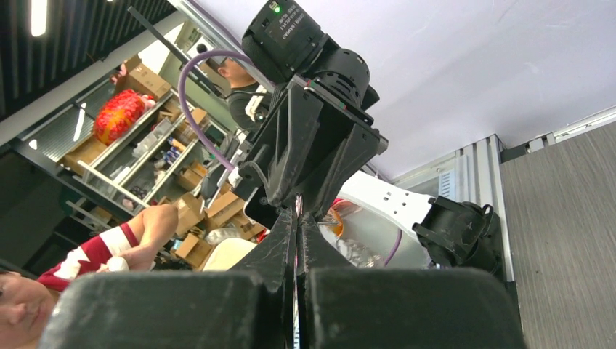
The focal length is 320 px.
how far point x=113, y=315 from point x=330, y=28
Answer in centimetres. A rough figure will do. 67 centimeters
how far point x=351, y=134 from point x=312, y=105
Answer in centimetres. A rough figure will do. 3 centimeters
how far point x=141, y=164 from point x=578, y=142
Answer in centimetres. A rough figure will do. 345 centimeters
